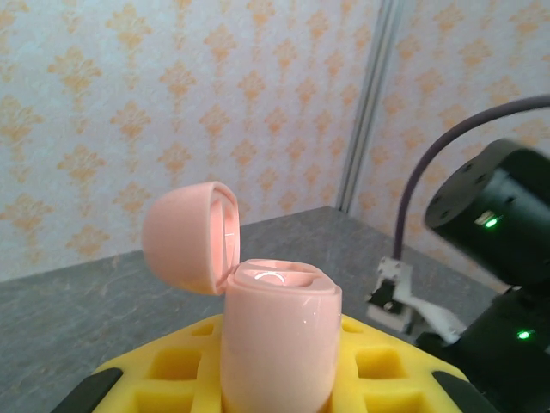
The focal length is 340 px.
Determine whether the lid at 191,237 is located at a distance greater than 0.095 m from the camera. Reply YES or NO.
Answer:
NO.
Range to pixel 532,360, in meters? No need to be exact. Number only.
Answer:
0.19
What's the depth to pixel 423,244, in meters? No need to be exact. Number only.
Answer:
0.79
From where this photo was taken, how far away is pixel 466,311, in meters? No need to be exact. Number only.
Answer:
0.56
Say the depth of pixel 357,201. Answer in meters. No need to be exact. Number only.
Answer:
0.91
What's the z-distance of pixel 481,348 from the camera, in meters? No need to be exact. Number only.
Answer:
0.21
Kindly provide the distance between pixel 466,311 and the lid at 191,237. Answer in meters. No need to be exact. Number only.
Answer:
0.63
